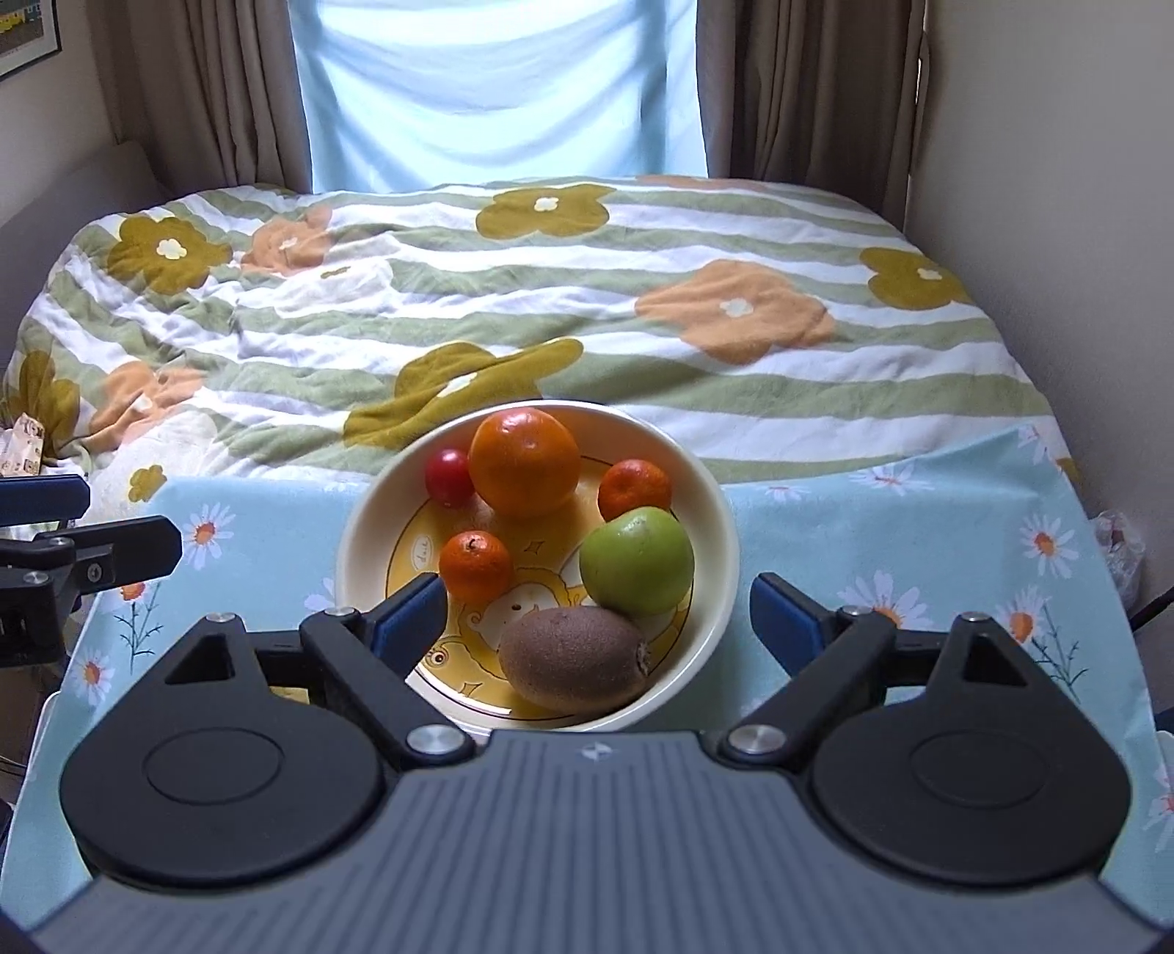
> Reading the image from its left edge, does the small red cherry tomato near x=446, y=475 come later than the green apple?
No
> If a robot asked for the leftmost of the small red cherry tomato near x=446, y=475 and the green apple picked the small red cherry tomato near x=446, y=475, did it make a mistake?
No
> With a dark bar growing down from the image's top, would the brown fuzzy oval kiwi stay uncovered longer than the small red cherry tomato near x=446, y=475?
Yes
